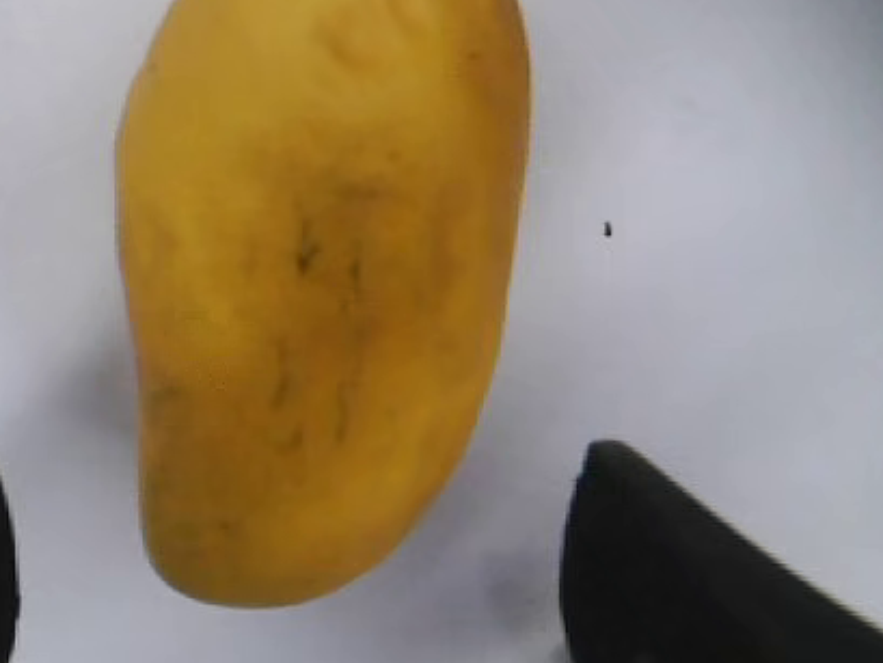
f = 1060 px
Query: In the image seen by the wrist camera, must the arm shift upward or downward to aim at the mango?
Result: Up
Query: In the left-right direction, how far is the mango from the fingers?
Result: 0.4 centimeters to the right
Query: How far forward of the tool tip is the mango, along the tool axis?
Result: 3.5 centimeters
